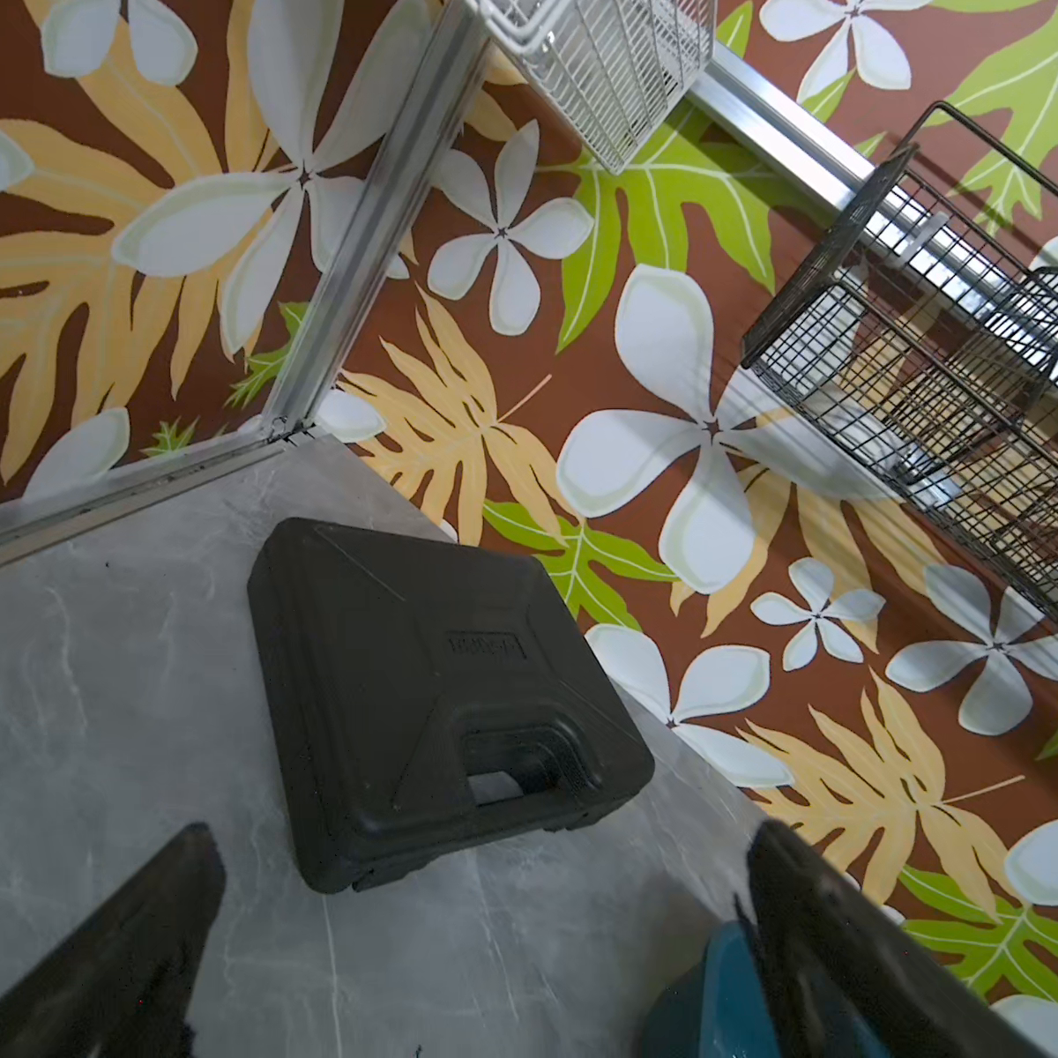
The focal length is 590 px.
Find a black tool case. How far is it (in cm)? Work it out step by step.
Location: (436, 681)
Opposite edges: (425, 540), (480, 842)
Size in pixels = sqrt((480 - 425)^2 + (842 - 540)^2) = 307 px
Physical size: about 17.9 cm
Distance = focal length * physical size / size in pixels = 590 * 17.9 / 307 = 34.4 cm
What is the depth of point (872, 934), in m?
0.070
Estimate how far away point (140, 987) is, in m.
0.075
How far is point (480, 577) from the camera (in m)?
0.423
